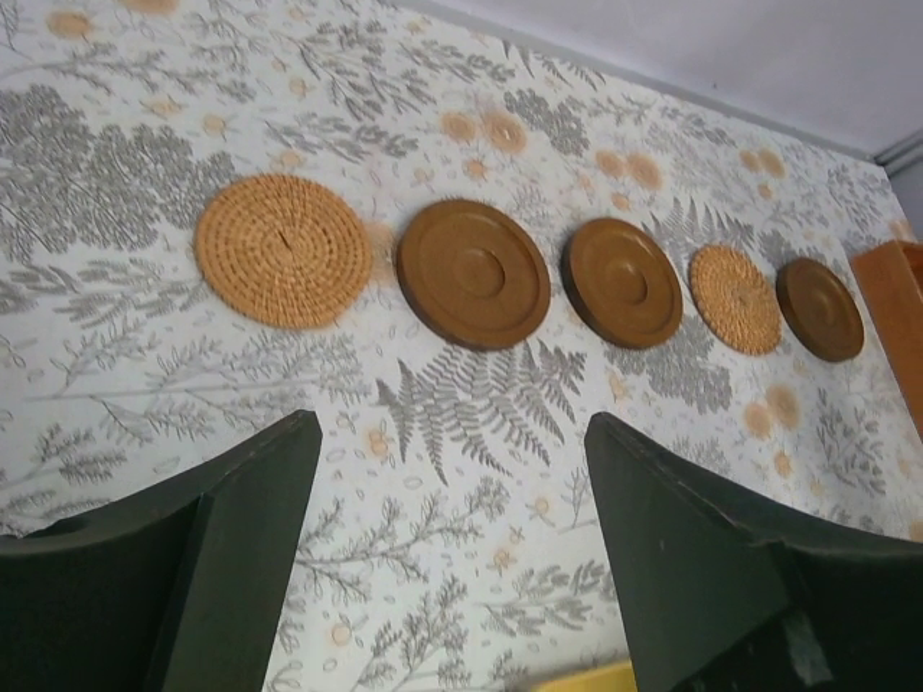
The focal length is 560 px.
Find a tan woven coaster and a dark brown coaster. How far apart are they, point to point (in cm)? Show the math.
Tan woven coaster: at (283, 251), depth ≈ 31.9 cm
Dark brown coaster: at (818, 306), depth ≈ 54.1 cm
Difference in the image plane ≈ 44.7 cm
Depth difference = 54.1 − 31.9 = 22.2 cm
Total distance = √(difference in the image plane² + depth difference²) = √(44.7² + 22.2²) = 49.9 cm
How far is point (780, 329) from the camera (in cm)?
50.9
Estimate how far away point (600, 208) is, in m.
0.46
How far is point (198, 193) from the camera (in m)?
0.32
